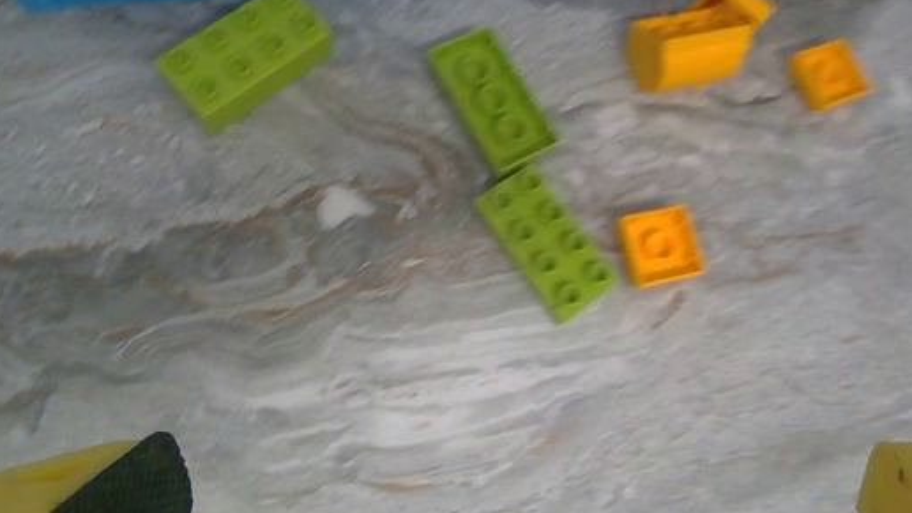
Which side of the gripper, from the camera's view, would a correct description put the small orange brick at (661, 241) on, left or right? Right.
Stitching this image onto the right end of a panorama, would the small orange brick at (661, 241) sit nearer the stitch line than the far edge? No.
